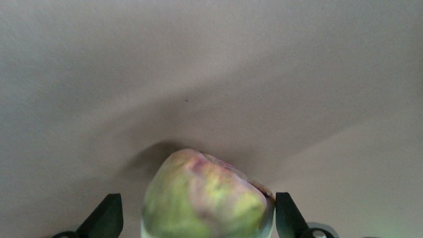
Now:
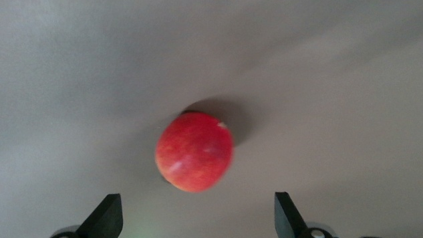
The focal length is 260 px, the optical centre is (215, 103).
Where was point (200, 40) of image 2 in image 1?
[29, 162]
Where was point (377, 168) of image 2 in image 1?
out of view
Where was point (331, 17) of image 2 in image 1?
[211, 140]
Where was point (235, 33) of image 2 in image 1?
[84, 155]
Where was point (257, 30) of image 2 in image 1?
[116, 152]
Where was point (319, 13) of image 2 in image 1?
[197, 135]
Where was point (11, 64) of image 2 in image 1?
out of view
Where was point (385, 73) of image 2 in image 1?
hidden
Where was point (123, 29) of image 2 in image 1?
out of view
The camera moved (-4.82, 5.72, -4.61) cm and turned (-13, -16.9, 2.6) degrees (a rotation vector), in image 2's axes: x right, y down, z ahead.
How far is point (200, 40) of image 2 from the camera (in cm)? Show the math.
In image 1: (29, 162)
Lens distortion: small
Corrected for the turn = (29, 162) rotated by (13, 16.9, -2.6) degrees = (131, 103)
Parallax in x = 131 − 200 = -69 px
Pixels from centre = 131 − 215 = -84 px
Depth = (focal length × move right − pixels from centre × move ahead) / parallax = (260 × (-4.82) − (-84) × (-4.61)) / (-69) = (-1253.2 − 387.24) / (-69) = -1640.44 / (-69) = 23.8 cm
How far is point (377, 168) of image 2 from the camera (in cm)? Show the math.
In image 1: out of view, so can't triangulate
Depth by eye ≈ 32.5 cm
